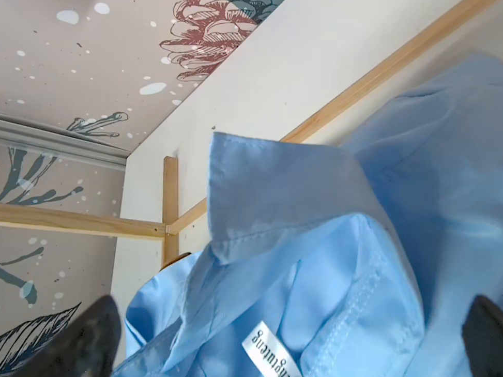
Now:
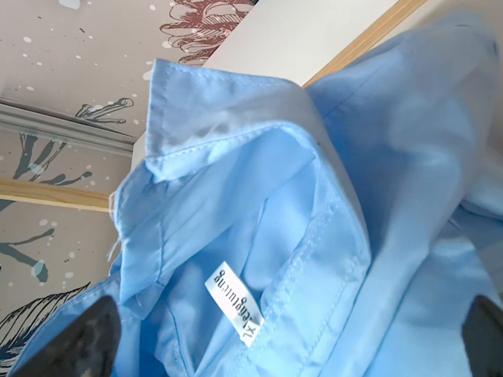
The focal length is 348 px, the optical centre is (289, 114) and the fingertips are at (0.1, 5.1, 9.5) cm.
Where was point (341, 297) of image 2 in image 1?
[391, 367]
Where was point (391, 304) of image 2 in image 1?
out of view
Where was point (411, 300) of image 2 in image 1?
[462, 373]
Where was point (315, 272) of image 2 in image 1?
[363, 340]
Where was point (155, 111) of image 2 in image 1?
[214, 187]
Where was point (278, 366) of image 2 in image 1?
out of view
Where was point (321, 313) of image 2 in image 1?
out of view
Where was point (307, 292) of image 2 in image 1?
[353, 359]
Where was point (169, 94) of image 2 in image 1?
[227, 168]
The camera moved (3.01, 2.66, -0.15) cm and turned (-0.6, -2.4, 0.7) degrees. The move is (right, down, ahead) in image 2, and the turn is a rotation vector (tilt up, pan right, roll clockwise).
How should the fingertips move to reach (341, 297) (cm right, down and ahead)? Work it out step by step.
Match in image 1: (391, 367)
Lens distortion: small
Corrected for the turn = (391, 367) rotated by (0.6, 2.4, -0.7) degrees = (409, 363)
Shift in x = 409 - 341 = 68 px
Pixels from centre = 409 - 289 = 120 px
Depth = (focal length × move right - pixels from centre × move ahead) / shift = (348 × 3.01 - 120 × (-0.15)) / 68 = (1047.48 - (-18)) / 68 = 1065.48 / 68 = 15.7 cm
Right of the camera ≈ 2.4 cm
Down from the camera ≈ 7.7 cm
From the fingertips = (right, down, depth) - fingertips = (2.4, 7.7, 15.7) - (0.1, 5.1, 9.5) = (2.3, 2.6, 6.2) cm
Between the fingers? no
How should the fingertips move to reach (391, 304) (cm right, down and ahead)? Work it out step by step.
Match in image 1: out of view, so can't triangulate
Depth by eye ≈ 14.7 cm
Right of the camera ≈ 4.3 cm
Down from the camera ≈ 7.5 cm
From the fingertips = (right, down, depth) - fingertips = (4.3, 7.5, 14.7) - (0.1, 5.1, 9.5) = (4.2, 2.4, 5.2) cm
Between the fingers? no
